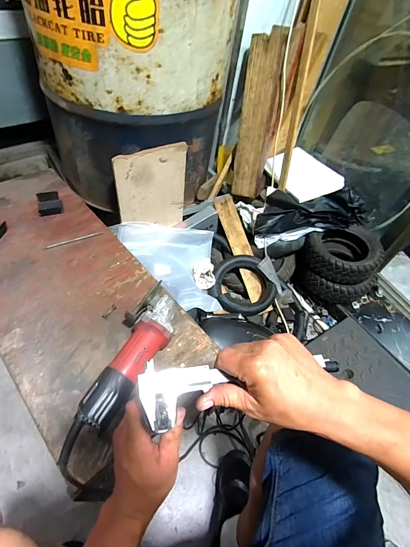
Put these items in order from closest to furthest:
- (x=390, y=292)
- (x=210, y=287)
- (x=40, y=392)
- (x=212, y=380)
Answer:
(x=212, y=380)
(x=40, y=392)
(x=210, y=287)
(x=390, y=292)

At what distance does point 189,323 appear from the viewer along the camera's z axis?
625 millimetres

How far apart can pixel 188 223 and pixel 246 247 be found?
234 mm

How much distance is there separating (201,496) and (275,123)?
1.181 m

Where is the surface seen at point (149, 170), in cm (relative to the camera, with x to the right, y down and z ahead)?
(-17.1, -29.9, 90.6)

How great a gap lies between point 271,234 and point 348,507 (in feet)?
2.648

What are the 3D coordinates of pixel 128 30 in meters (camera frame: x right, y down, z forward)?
(-0.173, -0.523, 0.689)

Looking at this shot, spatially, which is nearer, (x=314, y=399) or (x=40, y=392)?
(x=314, y=399)

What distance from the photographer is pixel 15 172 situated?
4.194 feet

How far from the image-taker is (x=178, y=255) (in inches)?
42.72

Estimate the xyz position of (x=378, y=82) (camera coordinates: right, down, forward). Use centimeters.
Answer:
(73.2, -80.3, 140.4)

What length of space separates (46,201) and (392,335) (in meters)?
1.186

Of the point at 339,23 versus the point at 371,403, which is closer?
the point at 371,403

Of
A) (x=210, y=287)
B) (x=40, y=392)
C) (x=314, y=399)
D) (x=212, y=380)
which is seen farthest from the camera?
(x=210, y=287)

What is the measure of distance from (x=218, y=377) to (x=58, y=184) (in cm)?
79.6

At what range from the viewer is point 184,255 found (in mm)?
1089

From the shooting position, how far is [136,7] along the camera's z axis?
66.5 cm

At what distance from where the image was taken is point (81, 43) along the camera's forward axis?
712 millimetres

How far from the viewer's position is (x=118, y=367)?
48.0 cm

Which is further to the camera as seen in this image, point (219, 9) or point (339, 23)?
point (339, 23)

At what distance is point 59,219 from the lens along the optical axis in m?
0.772

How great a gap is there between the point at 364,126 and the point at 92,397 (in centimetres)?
126.0

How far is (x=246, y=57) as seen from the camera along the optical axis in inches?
41.43
